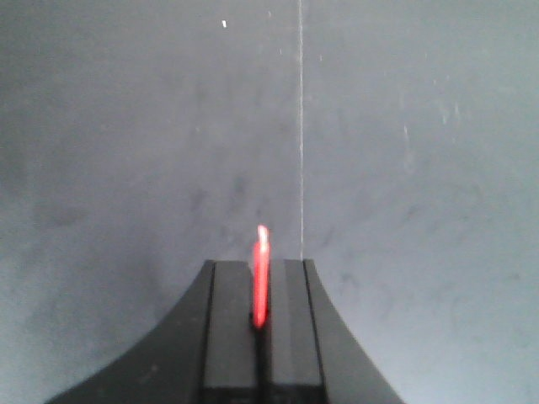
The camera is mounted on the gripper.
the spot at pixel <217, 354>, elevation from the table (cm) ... 12.6
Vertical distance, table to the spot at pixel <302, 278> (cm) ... 11.2
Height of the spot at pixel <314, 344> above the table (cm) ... 13.0
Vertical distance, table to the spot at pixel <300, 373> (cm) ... 13.5
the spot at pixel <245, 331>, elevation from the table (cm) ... 12.2
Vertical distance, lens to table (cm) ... 20.8
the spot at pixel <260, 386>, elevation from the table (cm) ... 13.1
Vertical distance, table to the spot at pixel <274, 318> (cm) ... 12.4
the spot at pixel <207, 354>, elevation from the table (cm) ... 12.7
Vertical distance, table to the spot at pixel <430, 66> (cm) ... 0.0
